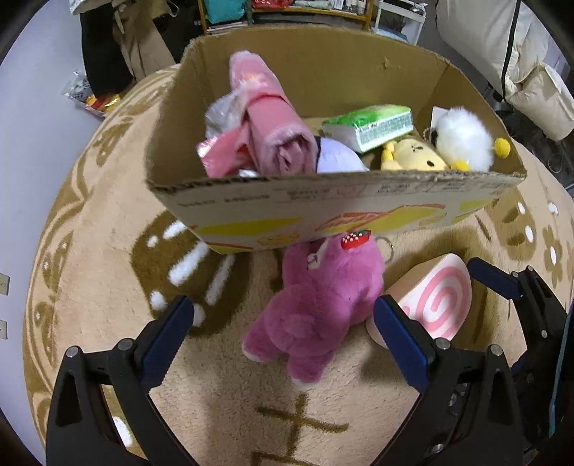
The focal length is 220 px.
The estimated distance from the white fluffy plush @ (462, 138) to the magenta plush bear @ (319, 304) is 16.3 cm.
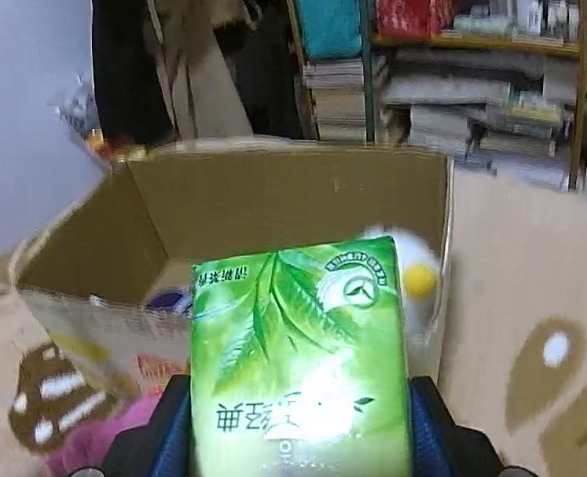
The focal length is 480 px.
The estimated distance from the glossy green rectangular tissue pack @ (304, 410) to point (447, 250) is 14.2 cm.
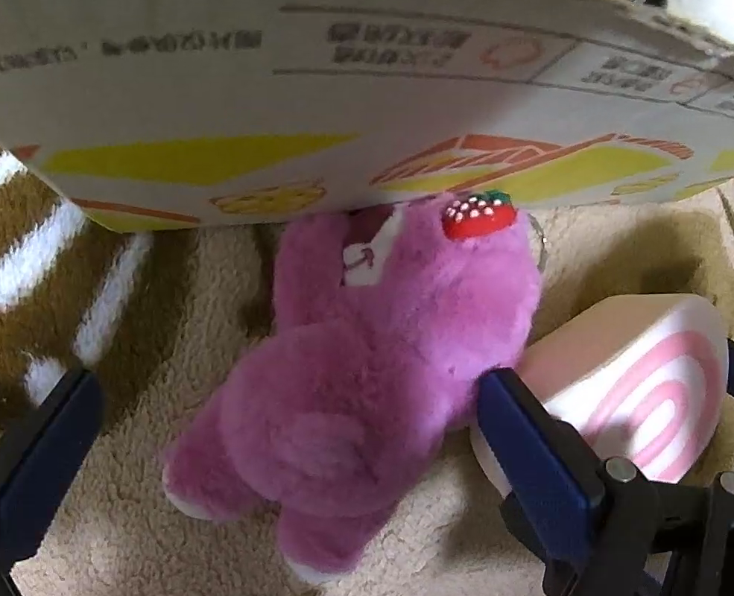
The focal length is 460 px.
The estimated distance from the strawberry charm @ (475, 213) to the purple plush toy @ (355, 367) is 4.1 cm.
